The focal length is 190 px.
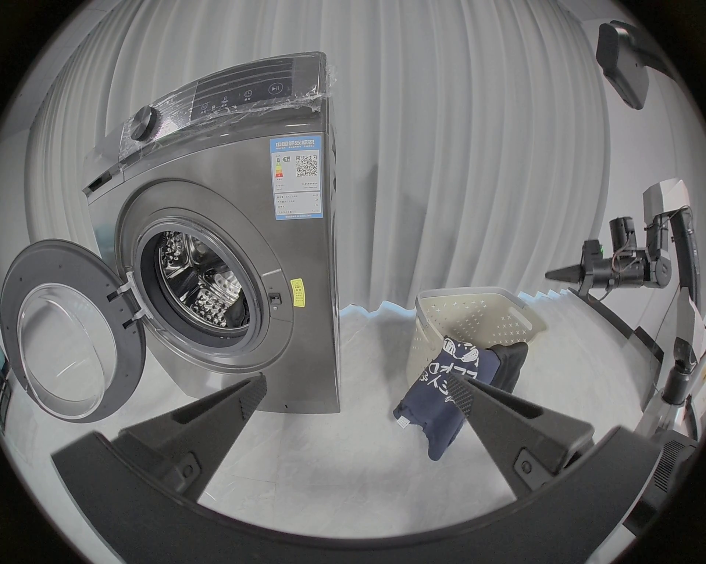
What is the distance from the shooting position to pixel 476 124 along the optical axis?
57.2 cm

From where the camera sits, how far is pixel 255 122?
0.588ft

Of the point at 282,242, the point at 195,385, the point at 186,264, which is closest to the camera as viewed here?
the point at 282,242

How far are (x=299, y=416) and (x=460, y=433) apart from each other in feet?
1.72

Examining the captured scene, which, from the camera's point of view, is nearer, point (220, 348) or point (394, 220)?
point (220, 348)

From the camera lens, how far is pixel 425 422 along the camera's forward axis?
0.44 metres

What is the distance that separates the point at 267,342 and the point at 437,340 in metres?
0.37

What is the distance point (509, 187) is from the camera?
0.73m

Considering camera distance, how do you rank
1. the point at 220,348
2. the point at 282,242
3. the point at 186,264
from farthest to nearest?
the point at 186,264 > the point at 220,348 > the point at 282,242

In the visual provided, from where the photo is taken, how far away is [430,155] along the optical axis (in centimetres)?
65.3

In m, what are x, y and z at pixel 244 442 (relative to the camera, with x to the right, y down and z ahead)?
(-0.334, 0.499, 0.426)

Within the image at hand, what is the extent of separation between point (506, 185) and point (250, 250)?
3.640 ft

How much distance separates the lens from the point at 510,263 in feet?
3.04

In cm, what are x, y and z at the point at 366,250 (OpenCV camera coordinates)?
(6.2, -14.5, 88.2)

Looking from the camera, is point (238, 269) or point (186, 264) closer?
point (238, 269)

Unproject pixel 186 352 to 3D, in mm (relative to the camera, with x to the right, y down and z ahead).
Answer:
(-443, 190, 389)

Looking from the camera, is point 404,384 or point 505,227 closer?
point 404,384

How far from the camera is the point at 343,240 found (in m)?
0.87

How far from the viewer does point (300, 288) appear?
0.990 feet

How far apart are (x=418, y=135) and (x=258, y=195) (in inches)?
29.57

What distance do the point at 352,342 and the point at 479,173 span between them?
0.98 metres

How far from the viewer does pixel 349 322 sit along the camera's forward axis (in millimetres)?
965

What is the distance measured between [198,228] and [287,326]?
0.23 meters
